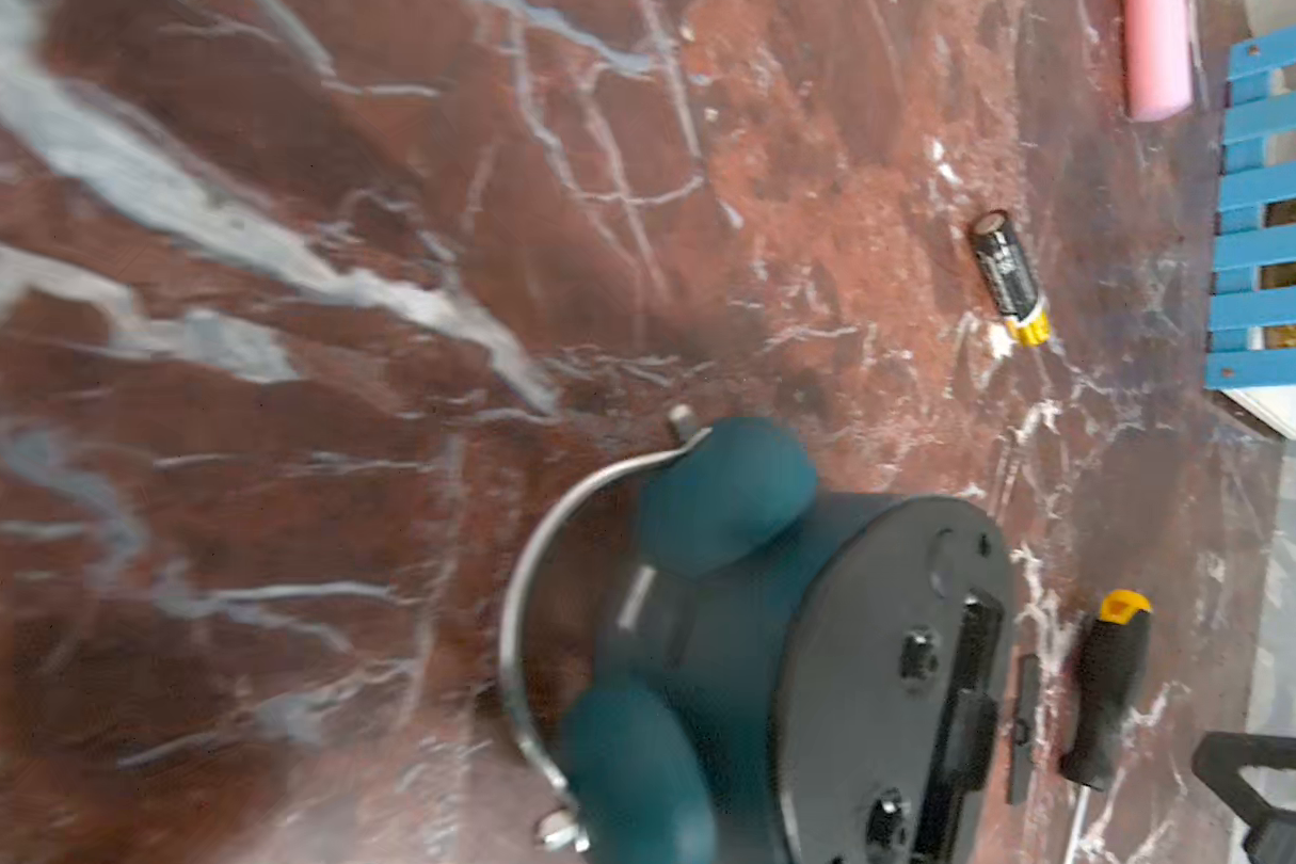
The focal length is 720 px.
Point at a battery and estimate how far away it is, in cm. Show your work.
Pixel: (997, 251)
Edges: (982, 214), (1039, 344)
Apparent size = √((1039 - 982)² + (344 - 214)²) = 142 px
Real size ≈ 5.1 cm
Distance from the camera = focal length · real size / apparent size = 720 · 5.1 / 142 = 25.9 cm
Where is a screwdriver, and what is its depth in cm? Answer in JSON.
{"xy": [1118, 641], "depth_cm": 32.9}
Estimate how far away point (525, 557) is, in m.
0.14
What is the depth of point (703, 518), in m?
0.12
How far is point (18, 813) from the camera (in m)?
0.09
